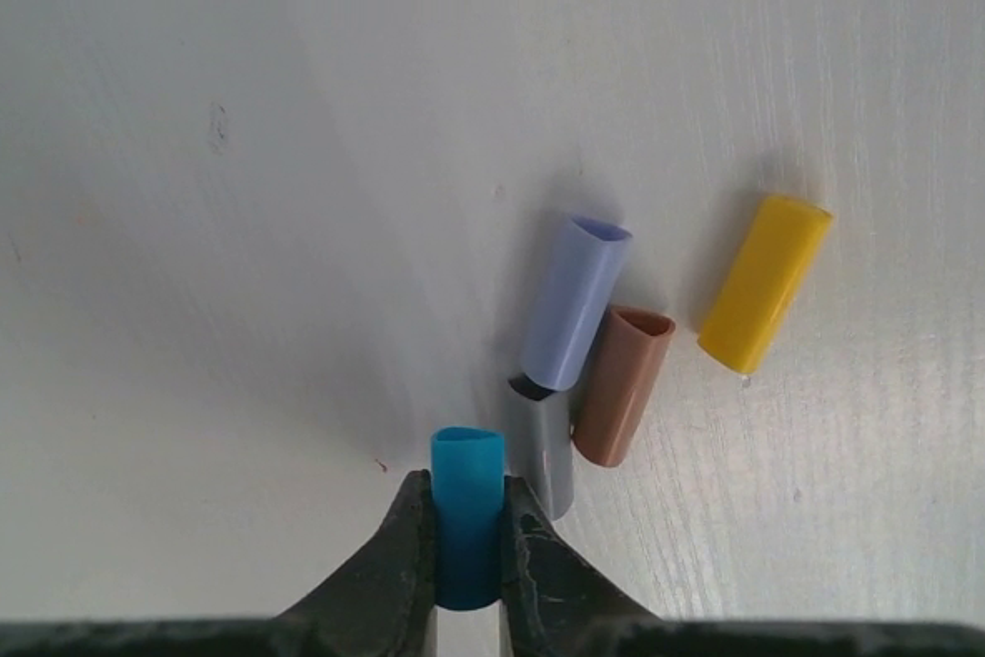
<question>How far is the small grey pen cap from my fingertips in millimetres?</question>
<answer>Approx. 25 mm.</answer>
